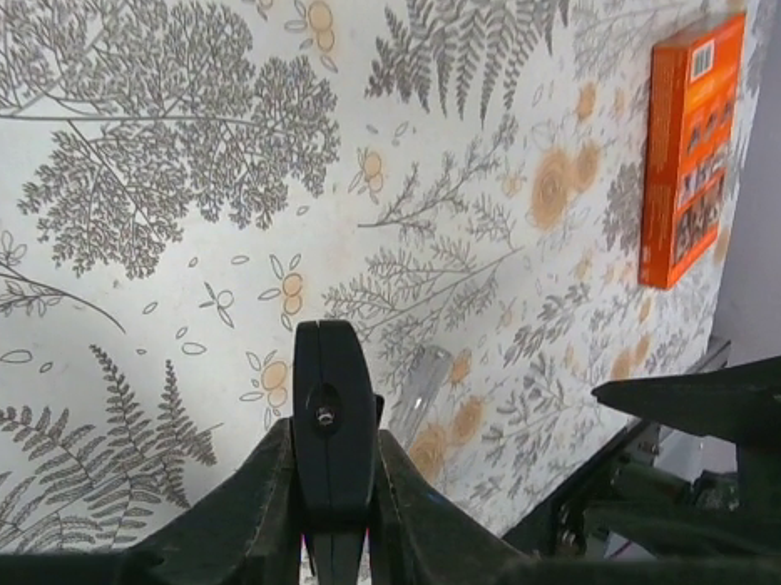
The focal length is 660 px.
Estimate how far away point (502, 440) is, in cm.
41.8
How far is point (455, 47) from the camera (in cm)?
28.5
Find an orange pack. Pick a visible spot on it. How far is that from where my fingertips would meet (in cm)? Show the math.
Where the fingertips would meet: pixel (337, 439), depth ≈ 14.9 cm
Orange pack: pixel (696, 62), depth ≈ 41.3 cm
Ahead = object depth - fingertip depth = 41.3 - 14.9 = 26.4 cm
Right of the fingertips ≈ 22.6 cm
Down from the fingertips ≈ -20.7 cm
Total distance = sqrt(ahead^2 + right^2 + down^2) = sqrt(26.4^2 + 22.6^2 + (-20.7)^2) = 40.5 cm
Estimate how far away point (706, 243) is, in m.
0.53
